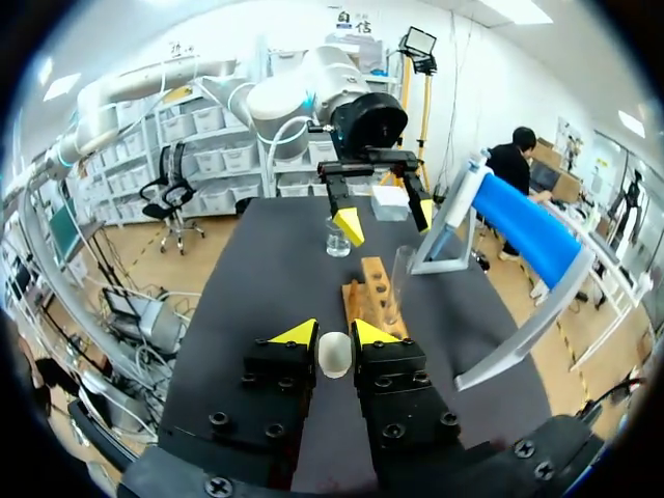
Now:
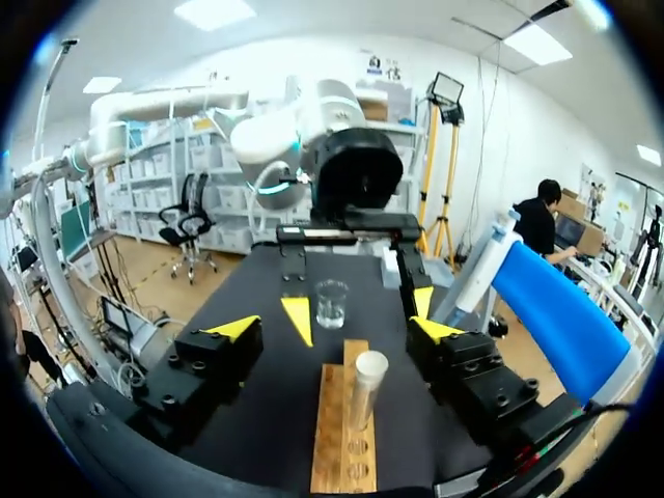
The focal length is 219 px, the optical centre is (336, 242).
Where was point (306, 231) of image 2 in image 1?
[343, 165]
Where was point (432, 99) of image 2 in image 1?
[404, 51]
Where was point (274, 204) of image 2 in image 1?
[285, 154]
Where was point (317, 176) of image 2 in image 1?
[352, 125]
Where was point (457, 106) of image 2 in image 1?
[429, 57]
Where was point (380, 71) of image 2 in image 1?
[350, 25]
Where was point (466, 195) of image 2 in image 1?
[441, 139]
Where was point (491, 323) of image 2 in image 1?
[473, 256]
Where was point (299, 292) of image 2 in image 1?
[348, 204]
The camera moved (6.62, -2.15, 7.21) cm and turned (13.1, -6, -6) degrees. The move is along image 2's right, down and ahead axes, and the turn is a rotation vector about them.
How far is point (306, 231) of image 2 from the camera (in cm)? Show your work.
In image 1: (343, 165)
Lens distortion: small
Corrected for the turn = (343, 165) rotated by (-13.1, 6, 6) degrees = (370, 220)
Parallax in x = 370 - 306 = 64 px
Pixels from centre = 370 - 336 = 34 px
Depth = (focal length · move right - pixels from centre · move ahead) / parallax = (219 · 6.62 - 34 · 7.21) / 64 = (1449.78 - 245.14) / 64 = 1204.64 / 64 = 18.8 cm
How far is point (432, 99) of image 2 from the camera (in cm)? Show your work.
In image 1: (404, 51)
Lens distortion: too large to triangulate
Estimated depth ≈ 128.8 cm
